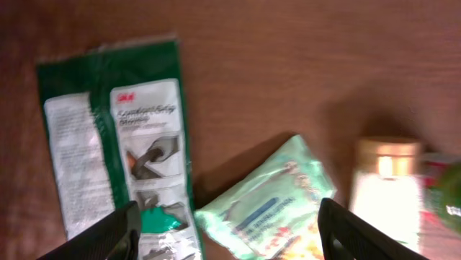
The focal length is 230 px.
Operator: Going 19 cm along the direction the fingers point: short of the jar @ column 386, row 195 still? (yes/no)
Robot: no
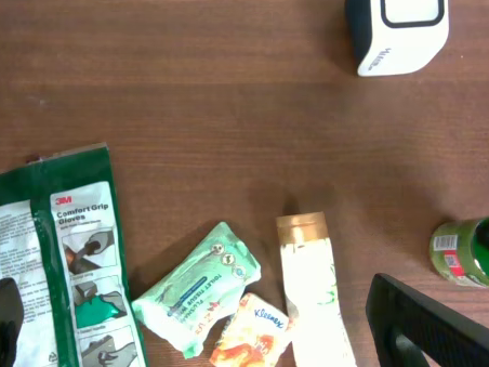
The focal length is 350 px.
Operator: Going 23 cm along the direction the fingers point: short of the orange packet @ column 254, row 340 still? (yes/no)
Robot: no
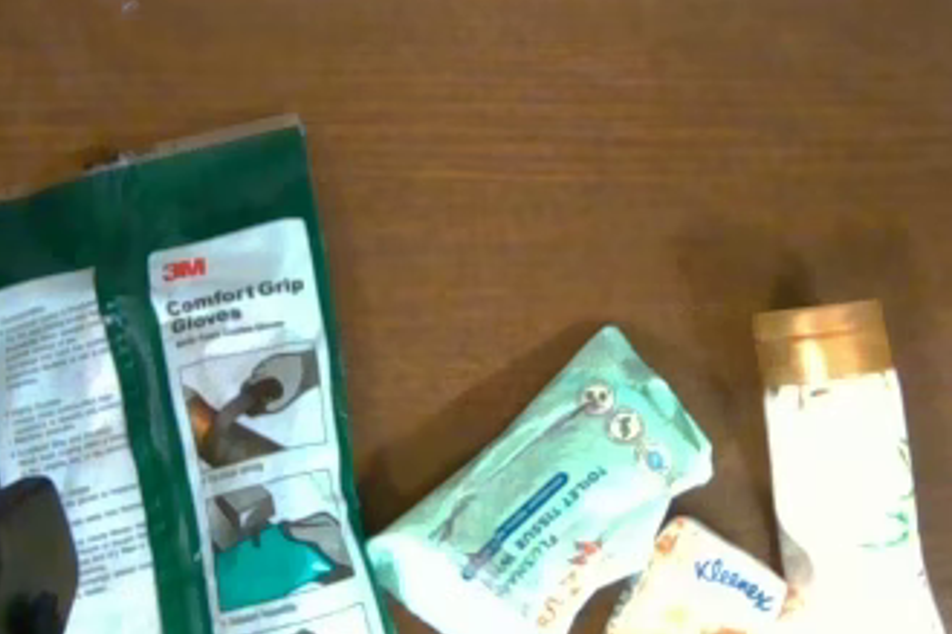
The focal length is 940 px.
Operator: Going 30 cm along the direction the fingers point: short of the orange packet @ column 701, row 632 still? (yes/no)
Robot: no
